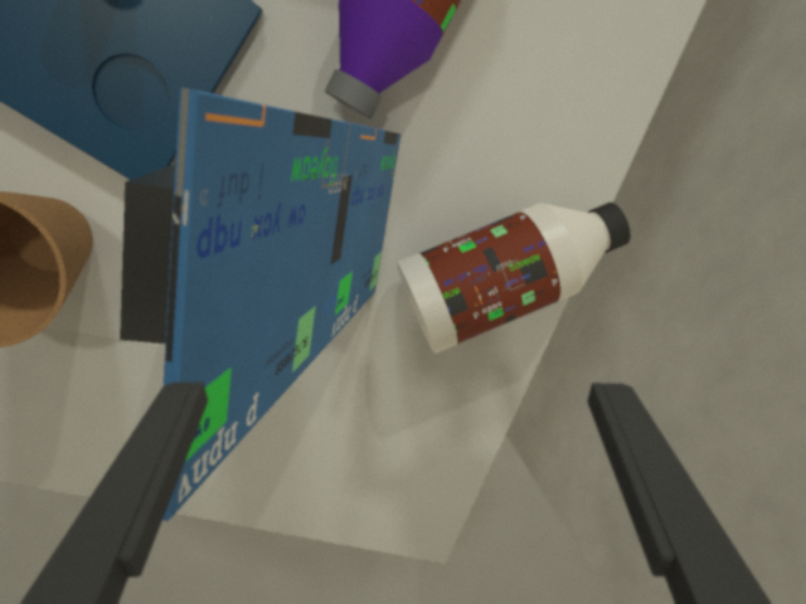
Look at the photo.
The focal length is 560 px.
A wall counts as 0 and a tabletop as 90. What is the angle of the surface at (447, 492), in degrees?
about 90°
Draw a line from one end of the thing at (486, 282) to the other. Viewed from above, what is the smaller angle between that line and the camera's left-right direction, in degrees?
about 21°
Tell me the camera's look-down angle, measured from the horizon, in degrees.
about 70°
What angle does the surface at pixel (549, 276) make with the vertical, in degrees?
about 86°
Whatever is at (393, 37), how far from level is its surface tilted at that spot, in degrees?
about 30°
